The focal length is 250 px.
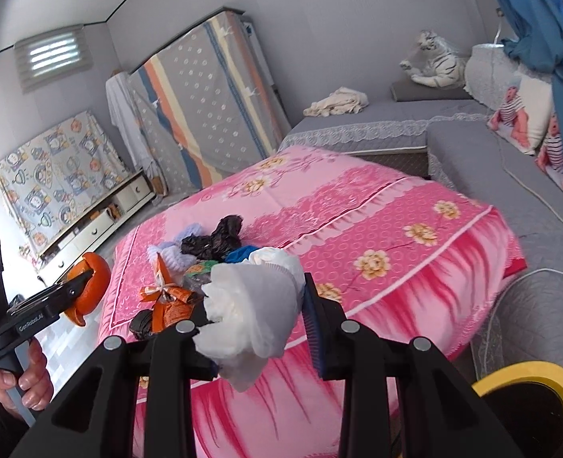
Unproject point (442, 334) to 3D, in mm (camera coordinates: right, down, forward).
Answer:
(197, 129, 231)

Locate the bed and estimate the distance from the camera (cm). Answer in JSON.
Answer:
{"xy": [388, 217], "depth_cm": 37.1}

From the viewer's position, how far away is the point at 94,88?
2122mm

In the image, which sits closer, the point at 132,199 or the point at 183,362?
the point at 183,362

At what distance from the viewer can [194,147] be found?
91.61 inches

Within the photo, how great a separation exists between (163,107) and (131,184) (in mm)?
1104

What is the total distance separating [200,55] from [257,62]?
0.53 m

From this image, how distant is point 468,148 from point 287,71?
192.0 cm

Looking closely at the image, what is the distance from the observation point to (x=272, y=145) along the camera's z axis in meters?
2.06

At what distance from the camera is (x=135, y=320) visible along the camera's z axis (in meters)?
0.30

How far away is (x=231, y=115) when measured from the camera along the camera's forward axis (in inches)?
78.70

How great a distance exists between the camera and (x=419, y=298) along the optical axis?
0.26 m

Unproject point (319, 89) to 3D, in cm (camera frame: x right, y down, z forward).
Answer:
(38.3, -134.1, 207.2)

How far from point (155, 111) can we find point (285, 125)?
145.0 centimetres

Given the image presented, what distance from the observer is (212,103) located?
197.5 cm

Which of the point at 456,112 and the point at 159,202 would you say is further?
the point at 159,202

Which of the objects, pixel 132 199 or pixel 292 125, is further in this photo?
pixel 132 199

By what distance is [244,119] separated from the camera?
1986mm
